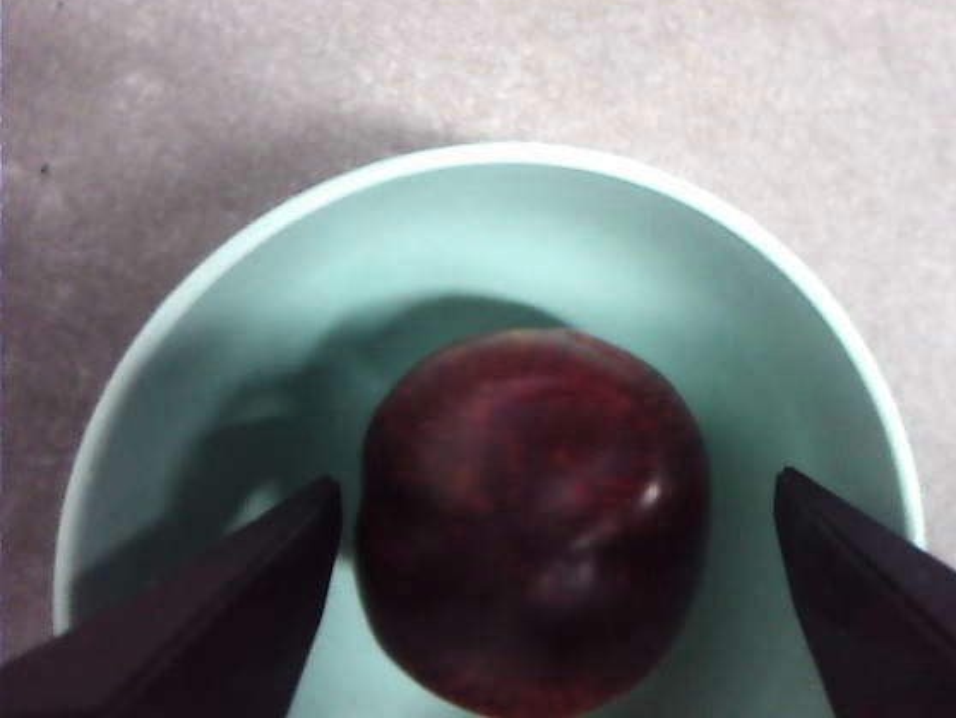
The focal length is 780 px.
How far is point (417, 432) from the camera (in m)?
0.112
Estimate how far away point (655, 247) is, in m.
0.131
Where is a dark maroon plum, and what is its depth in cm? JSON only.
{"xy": [535, 520], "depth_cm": 10.5}
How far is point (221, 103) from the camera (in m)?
0.164
